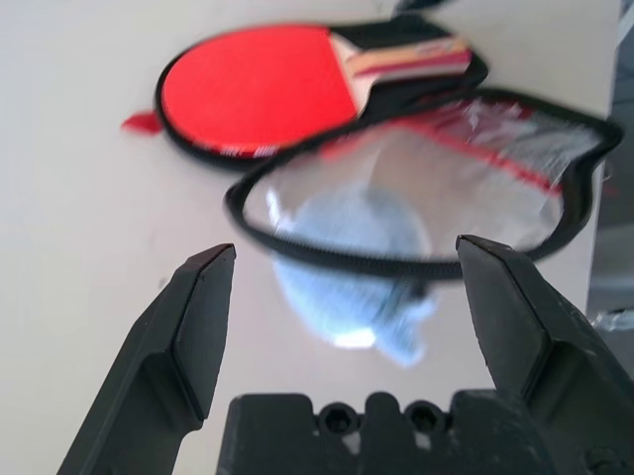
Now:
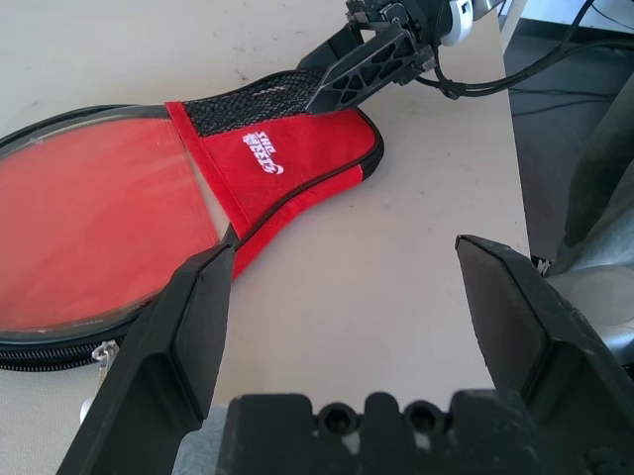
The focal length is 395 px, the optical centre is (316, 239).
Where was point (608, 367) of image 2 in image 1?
on the gripper
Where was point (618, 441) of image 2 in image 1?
on the gripper
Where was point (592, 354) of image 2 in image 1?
on the gripper
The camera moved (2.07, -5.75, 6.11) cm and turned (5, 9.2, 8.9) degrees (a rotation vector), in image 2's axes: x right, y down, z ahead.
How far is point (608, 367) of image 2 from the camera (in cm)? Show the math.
Same point in image 1: it moves with the camera, so can't triangulate
Depth by eye ≈ 6.9 cm
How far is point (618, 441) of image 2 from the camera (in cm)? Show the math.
Same point in image 1: it moves with the camera, so can't triangulate
Depth by eye ≈ 6.4 cm
